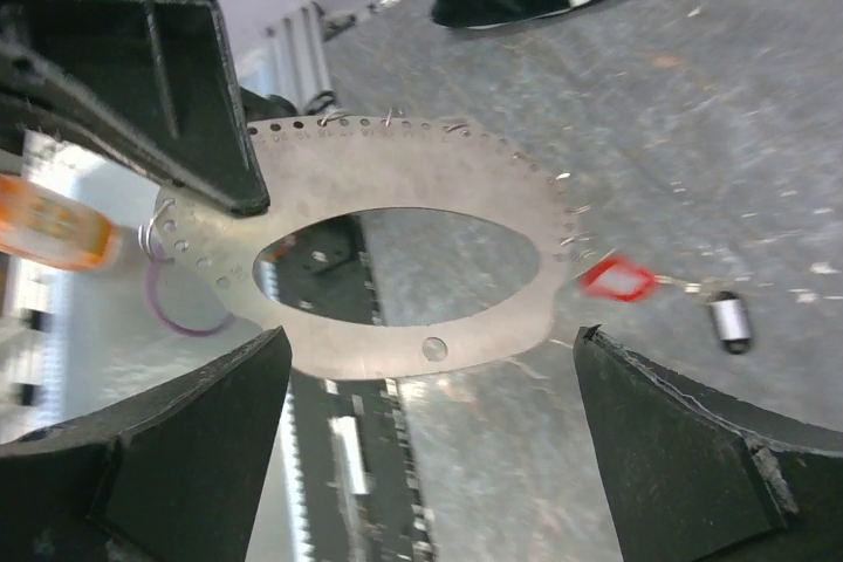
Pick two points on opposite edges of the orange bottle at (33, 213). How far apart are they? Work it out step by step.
Actual size ≈ 8.7 cm
Endpoints: (21, 256), (41, 187)
Apparent size = √((41 − 21)² + (256 − 187)²) = 72 px
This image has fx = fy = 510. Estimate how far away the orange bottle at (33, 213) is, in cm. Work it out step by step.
Depth = focal length × actual size ÷ apparent size = 510 × 8.7 ÷ 72 = 61.6 cm
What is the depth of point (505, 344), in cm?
20.2
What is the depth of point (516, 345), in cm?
20.3
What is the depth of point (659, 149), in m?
0.442
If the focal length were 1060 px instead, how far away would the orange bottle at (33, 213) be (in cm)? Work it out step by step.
Depth = focal length × actual size ÷ apparent size = 1060 × 8.7 ÷ 72 = 128.1 cm
